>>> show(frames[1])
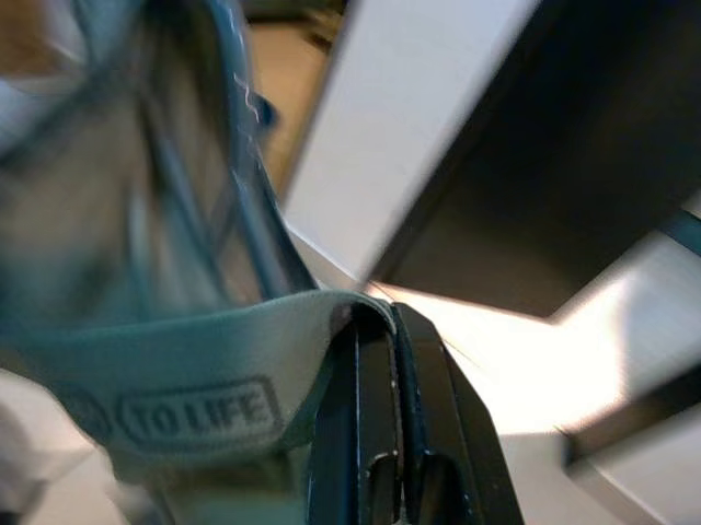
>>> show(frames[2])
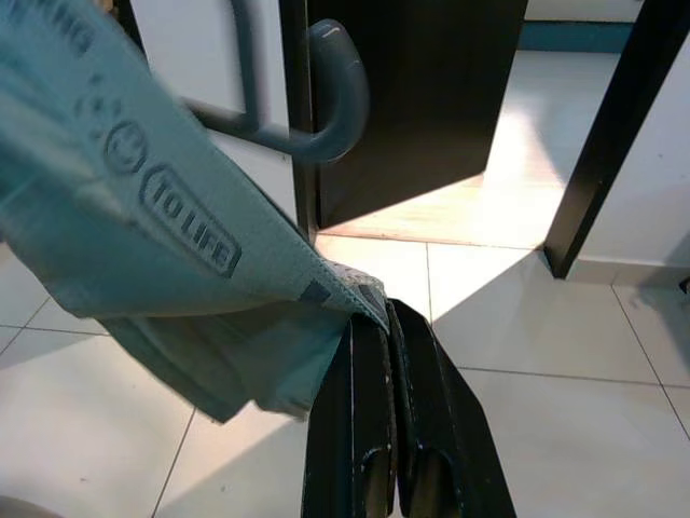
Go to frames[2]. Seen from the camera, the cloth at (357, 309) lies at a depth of 4in.
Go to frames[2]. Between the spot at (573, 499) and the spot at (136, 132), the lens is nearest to the spot at (136, 132).
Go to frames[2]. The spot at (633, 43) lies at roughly 38in from the camera.
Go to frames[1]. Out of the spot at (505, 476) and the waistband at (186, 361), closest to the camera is the spot at (505, 476).
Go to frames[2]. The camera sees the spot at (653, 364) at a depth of 40in.
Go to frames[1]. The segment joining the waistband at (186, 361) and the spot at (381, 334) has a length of 2in.
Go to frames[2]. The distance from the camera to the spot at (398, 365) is 3in.
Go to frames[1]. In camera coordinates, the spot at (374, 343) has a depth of 3in.
